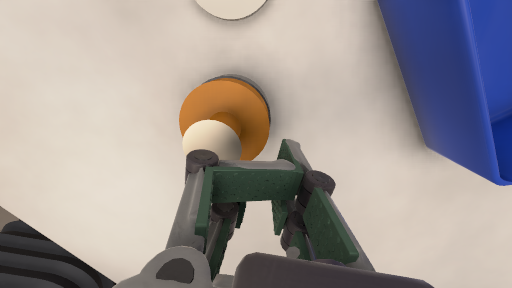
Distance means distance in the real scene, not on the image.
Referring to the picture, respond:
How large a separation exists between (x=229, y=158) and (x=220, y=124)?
0.027 metres

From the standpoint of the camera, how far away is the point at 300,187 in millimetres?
101

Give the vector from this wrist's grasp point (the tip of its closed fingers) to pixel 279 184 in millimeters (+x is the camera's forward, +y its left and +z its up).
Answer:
(-34, -6, 1)

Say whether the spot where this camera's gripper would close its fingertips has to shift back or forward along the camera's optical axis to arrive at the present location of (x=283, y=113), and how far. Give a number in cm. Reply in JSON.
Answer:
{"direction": "forward", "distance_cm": 9.0}

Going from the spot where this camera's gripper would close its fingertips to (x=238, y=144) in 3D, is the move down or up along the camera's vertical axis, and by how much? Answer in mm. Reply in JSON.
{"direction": "up", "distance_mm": 23}

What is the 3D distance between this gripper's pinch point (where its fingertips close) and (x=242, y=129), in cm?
5.8

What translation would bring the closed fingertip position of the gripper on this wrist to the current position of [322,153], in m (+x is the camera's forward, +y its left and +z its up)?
(0.110, -0.081, 0.011)

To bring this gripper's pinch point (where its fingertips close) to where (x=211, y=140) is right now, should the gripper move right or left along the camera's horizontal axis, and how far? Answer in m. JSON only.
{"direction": "left", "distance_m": 0.038}

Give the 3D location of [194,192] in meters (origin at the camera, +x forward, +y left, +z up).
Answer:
(0.070, 0.023, -0.018)

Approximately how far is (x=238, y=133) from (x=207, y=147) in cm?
3.3

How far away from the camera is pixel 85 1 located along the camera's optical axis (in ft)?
0.607

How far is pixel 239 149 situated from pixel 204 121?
31 mm

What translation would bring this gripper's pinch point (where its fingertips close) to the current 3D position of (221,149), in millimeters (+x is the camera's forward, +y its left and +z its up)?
(0, 32, 19)

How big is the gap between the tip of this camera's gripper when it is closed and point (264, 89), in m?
0.117

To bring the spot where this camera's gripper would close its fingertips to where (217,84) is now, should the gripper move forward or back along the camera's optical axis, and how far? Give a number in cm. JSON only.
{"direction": "forward", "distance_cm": 2.5}

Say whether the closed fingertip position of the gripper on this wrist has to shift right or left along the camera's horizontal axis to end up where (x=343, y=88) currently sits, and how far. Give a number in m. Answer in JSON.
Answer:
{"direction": "right", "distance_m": 0.093}

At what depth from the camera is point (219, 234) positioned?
0.293ft

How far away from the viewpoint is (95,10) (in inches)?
7.39

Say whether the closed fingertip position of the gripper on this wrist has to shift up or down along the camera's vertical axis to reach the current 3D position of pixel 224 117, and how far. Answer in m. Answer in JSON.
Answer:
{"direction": "up", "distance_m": 0.045}

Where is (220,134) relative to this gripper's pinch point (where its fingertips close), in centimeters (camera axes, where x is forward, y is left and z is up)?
(-0.5, 3.2, 3.0)
